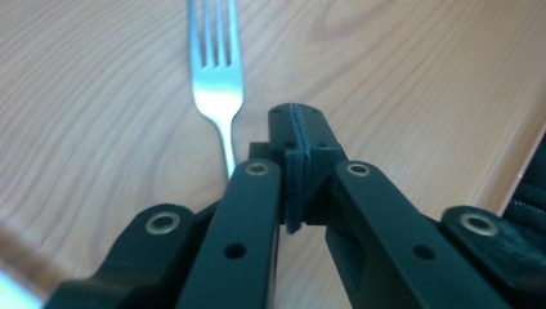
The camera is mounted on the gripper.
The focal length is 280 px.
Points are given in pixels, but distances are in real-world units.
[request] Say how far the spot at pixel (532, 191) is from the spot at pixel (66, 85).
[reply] Straight line: 26 centimeters.
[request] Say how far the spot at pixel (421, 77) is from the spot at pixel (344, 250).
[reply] Straight line: 13 centimeters.
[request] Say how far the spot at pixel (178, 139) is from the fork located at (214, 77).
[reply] Straight line: 3 centimeters.
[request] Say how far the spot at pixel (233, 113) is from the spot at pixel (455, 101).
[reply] Straight line: 14 centimeters.
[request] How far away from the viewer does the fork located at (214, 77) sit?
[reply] It's roughly 13 centimeters from the lens.
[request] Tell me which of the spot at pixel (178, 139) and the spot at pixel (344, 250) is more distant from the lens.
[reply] The spot at pixel (178, 139), I'd say.
